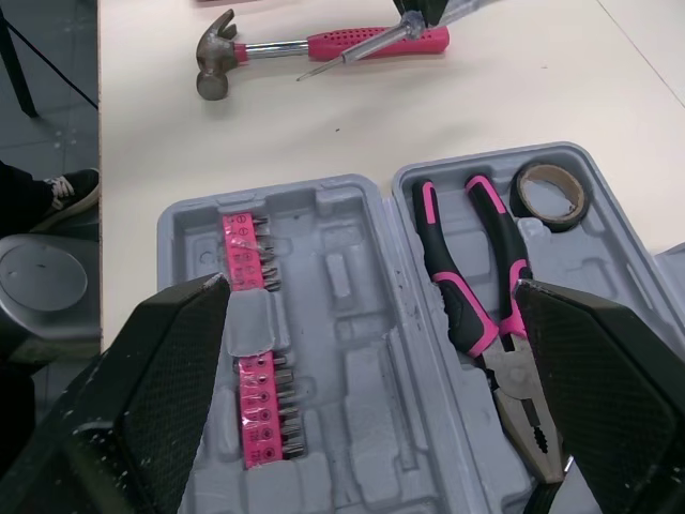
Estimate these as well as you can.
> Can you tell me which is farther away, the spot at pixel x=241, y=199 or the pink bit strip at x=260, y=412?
the spot at pixel x=241, y=199
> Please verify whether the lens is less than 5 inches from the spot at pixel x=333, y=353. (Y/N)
N
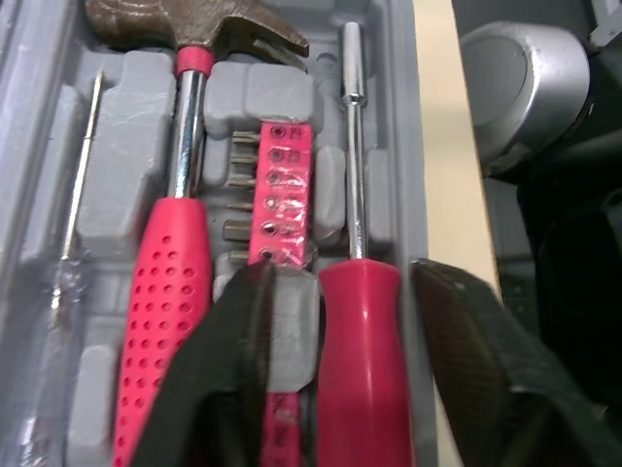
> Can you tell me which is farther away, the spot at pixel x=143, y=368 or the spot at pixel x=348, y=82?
the spot at pixel x=348, y=82
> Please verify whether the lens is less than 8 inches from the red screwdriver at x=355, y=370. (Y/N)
Y
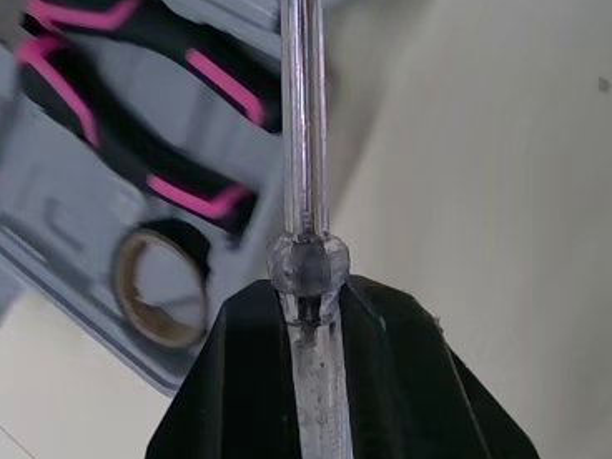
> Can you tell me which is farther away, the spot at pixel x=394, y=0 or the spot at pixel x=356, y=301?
the spot at pixel x=394, y=0
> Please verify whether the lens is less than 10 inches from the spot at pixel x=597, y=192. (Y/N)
Y
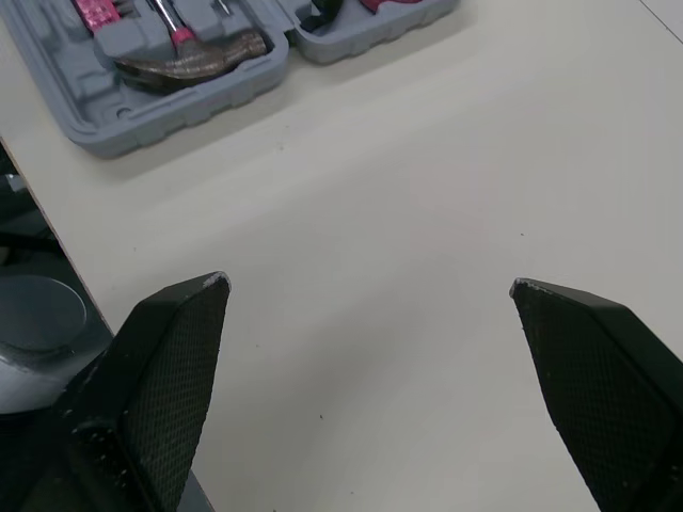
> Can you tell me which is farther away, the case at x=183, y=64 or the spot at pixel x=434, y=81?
the spot at pixel x=434, y=81
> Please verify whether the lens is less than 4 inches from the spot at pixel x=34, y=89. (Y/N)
N
